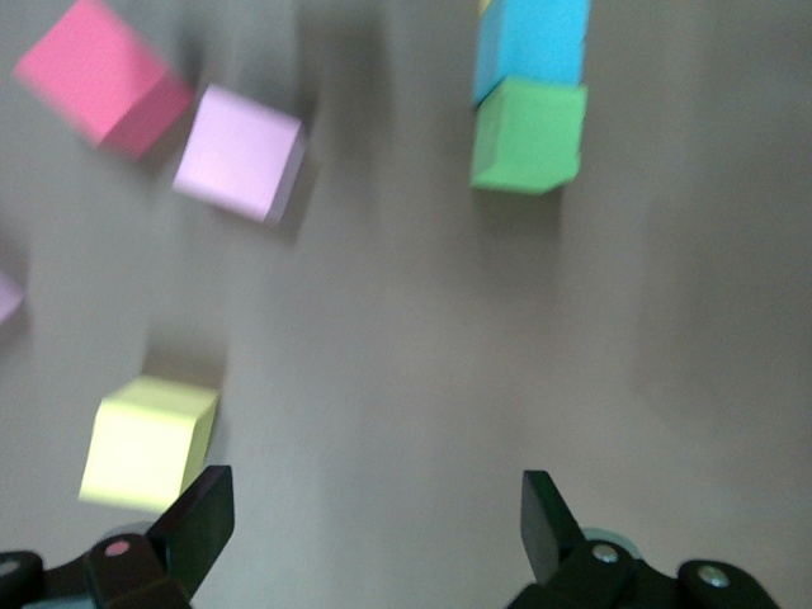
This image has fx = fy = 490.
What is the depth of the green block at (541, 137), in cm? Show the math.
Real size ≈ 7.5 cm
Edges: (476, 131), (580, 142)
Size in pixels = √((580 − 476)² + (142 − 131)²) = 105 px
Distance from the camera = focal length × real size ÷ size in pixels = 490 × 7.5 ÷ 105 = 35.0 cm
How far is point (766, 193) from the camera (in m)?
0.421
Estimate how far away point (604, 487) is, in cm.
43.4
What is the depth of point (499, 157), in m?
0.326
